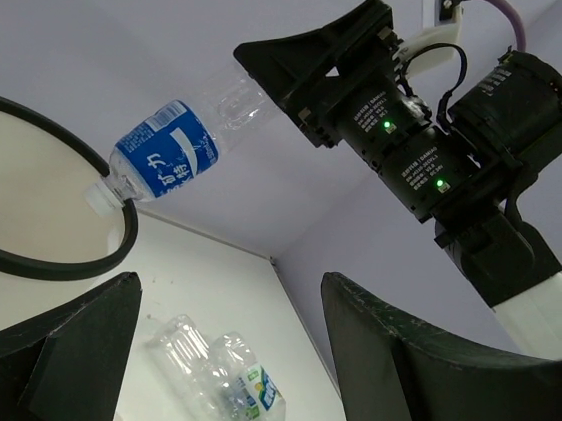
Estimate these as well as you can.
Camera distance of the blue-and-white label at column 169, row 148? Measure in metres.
Roughly 0.310 metres.
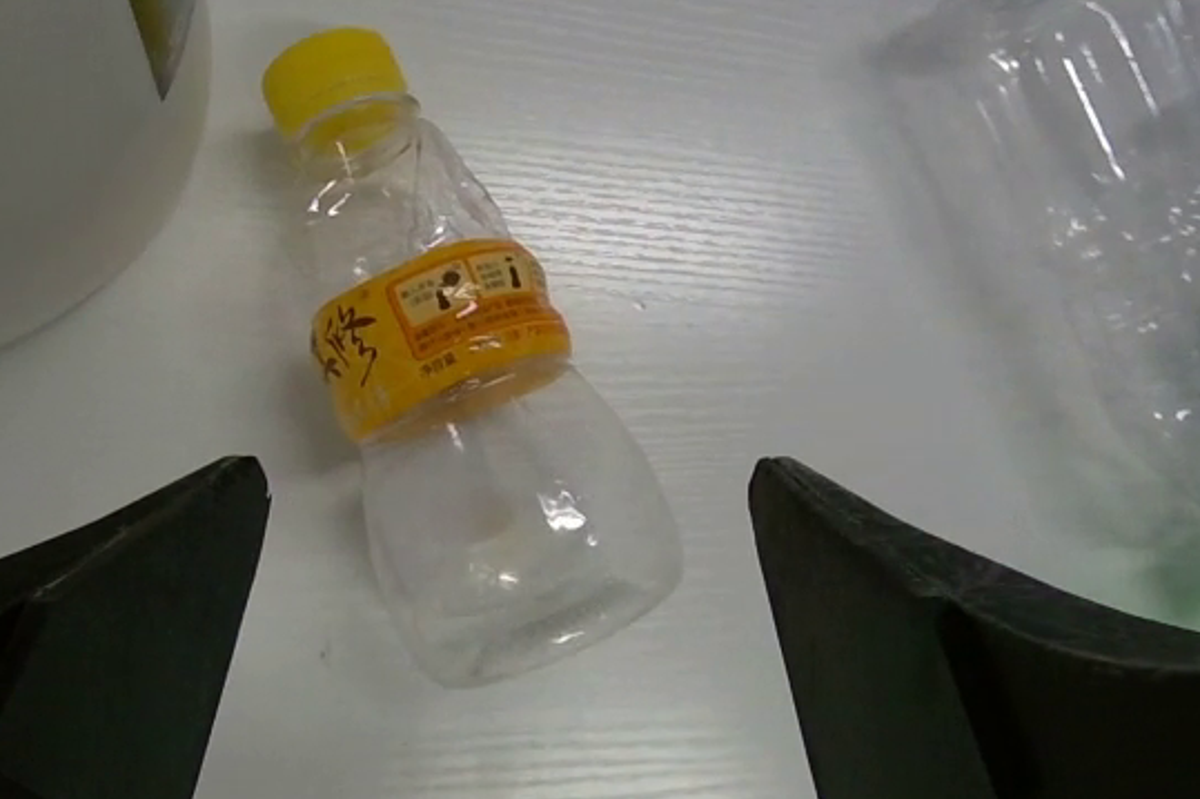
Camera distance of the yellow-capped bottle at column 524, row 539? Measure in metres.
Roughly 0.217 metres.
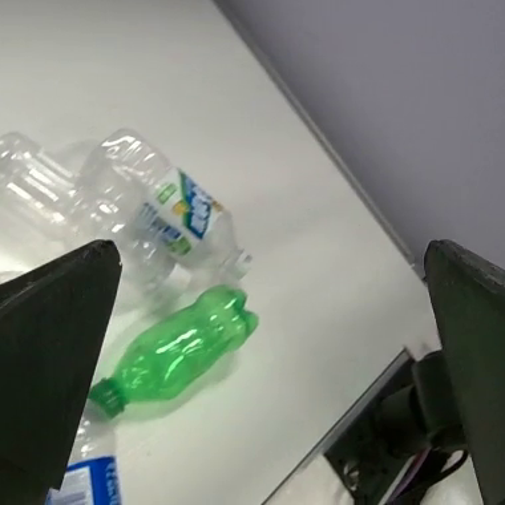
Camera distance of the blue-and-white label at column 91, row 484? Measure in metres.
Roughly 0.339 metres.
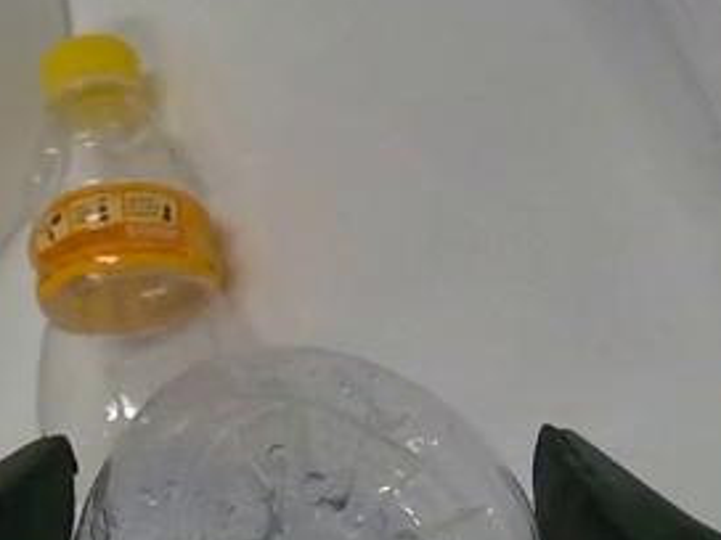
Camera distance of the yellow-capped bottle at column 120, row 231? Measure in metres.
Roughly 0.296 metres.
